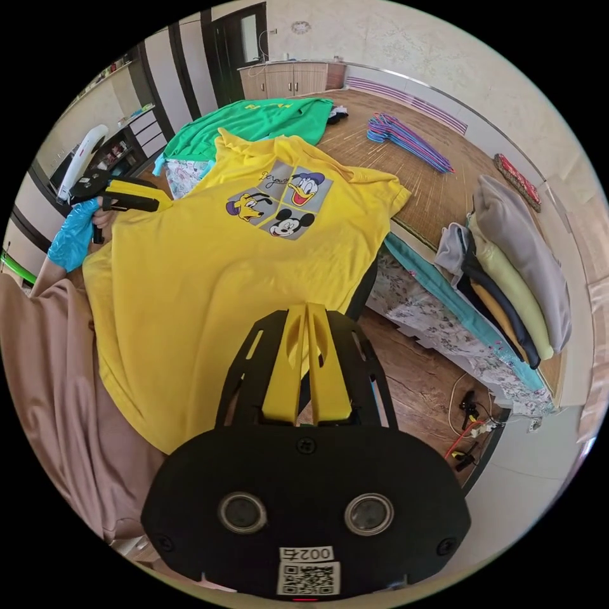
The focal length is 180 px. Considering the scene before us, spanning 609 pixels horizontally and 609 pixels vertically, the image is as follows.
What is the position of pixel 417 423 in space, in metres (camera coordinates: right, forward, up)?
(0.722, 0.866, -0.755)

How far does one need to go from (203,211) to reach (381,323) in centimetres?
104.2

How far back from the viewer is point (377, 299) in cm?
70.2

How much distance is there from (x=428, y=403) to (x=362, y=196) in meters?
1.236

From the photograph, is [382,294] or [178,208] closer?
[178,208]

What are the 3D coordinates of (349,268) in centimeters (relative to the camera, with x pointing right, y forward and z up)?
(7.3, 29.6, 6.7)

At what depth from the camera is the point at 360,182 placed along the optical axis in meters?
0.412

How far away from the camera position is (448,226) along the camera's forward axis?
1.403 feet

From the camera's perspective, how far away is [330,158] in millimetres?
411

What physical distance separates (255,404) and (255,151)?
640 mm

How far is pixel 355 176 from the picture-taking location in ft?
1.313

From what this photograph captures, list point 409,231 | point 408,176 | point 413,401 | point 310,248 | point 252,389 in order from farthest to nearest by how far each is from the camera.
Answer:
point 413,401
point 408,176
point 409,231
point 310,248
point 252,389

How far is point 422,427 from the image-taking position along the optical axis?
85.6 cm

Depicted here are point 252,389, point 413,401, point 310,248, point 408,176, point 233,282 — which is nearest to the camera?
point 252,389

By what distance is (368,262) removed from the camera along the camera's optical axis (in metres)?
0.318

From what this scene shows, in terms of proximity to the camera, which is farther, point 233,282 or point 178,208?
point 178,208

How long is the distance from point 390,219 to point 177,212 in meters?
0.529

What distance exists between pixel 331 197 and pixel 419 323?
1.936 ft

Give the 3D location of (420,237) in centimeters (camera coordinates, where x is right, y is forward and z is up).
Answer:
(30.8, 40.1, 18.7)

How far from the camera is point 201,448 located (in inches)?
1.58

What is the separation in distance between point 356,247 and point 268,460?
33.7cm

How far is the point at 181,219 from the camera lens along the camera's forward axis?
30.8 centimetres
